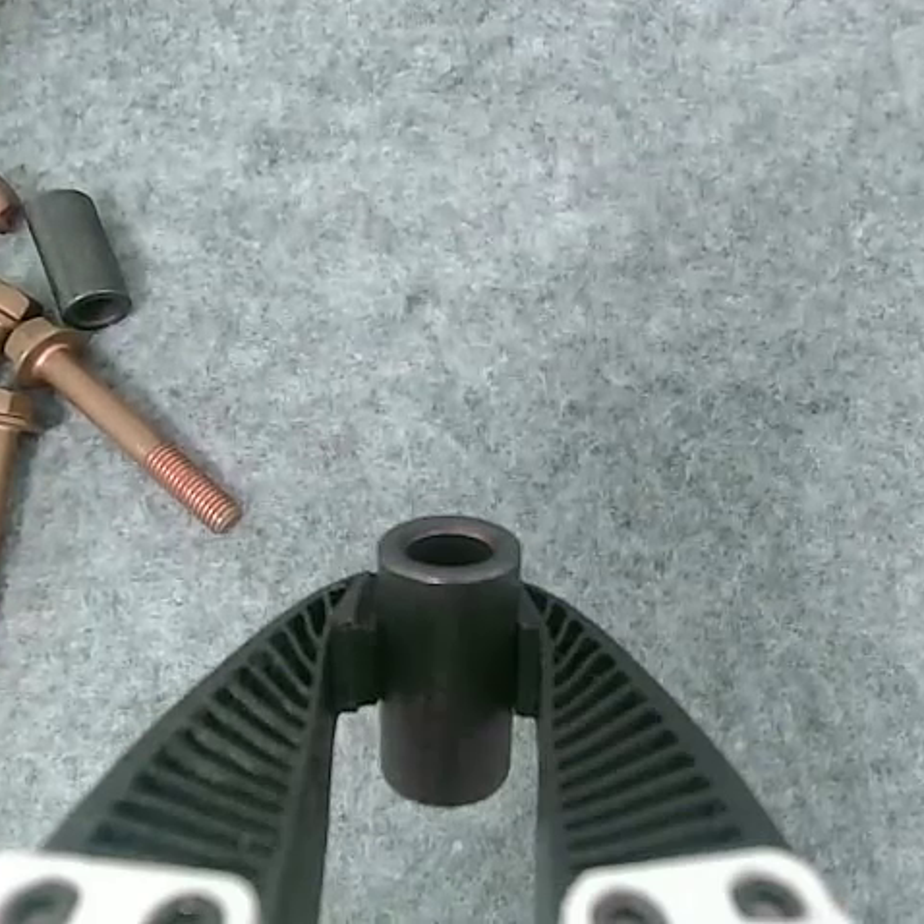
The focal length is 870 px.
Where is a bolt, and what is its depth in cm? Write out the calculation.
Location: (41, 348)
Endpoints: (13, 331), (233, 499)
Span in the image = sqrt((233 - 13)^2 + (499 - 331)^2) = 277 px
Actual span: about 7.0 cm
Depth = focal length * actual span / span in the image = 870 * 7.0 / 277 = 22.0 cm
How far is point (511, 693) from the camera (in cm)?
12.6
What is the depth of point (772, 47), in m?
0.251
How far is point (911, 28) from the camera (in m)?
0.251
